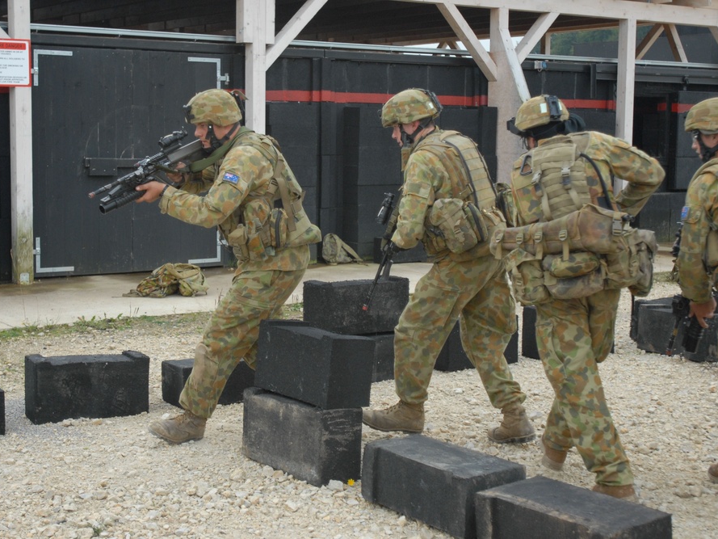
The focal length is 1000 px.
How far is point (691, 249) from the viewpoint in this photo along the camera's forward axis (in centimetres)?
484

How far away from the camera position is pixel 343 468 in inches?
195

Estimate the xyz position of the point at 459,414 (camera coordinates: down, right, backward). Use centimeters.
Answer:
(92, 64, -637)

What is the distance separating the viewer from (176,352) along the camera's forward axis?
7.86 metres

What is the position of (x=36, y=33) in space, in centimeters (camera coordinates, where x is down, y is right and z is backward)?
(-239, -326, -1019)

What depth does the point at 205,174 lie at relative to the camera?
5.90m

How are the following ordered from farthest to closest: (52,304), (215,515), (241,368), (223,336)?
1. (52,304)
2. (241,368)
3. (223,336)
4. (215,515)

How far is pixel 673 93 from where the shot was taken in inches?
595

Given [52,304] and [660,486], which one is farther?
[52,304]

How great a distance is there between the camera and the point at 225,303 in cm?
543

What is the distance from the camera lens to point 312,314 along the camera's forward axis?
6.85 m

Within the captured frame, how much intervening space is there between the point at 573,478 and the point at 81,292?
245 inches

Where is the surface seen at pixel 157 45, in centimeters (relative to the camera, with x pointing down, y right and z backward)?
(-243, -218, -1091)

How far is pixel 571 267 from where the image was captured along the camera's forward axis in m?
4.65

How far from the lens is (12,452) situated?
5.41m

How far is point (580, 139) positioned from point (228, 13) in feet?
40.5

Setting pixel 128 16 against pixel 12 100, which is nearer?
pixel 12 100

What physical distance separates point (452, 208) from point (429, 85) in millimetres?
7695

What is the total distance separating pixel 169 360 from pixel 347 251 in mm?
5266

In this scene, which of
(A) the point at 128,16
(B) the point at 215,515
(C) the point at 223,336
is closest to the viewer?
(B) the point at 215,515

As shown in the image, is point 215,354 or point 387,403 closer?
point 215,354

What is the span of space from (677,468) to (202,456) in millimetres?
2537

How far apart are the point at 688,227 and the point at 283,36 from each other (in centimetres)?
709
